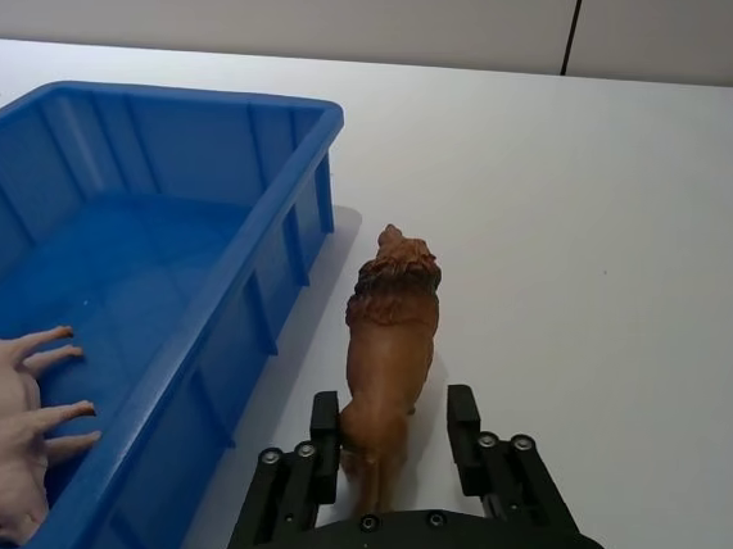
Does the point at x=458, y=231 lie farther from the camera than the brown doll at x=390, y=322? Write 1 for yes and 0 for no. 1
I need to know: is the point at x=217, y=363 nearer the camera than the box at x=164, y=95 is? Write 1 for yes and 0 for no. 1
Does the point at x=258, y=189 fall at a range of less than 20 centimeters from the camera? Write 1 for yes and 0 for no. 0
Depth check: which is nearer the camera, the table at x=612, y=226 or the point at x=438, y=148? table at x=612, y=226
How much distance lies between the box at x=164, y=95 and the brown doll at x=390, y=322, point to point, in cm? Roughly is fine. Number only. 20
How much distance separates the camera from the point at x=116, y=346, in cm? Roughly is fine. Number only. 24
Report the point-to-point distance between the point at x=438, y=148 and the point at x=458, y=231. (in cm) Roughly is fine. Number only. 10
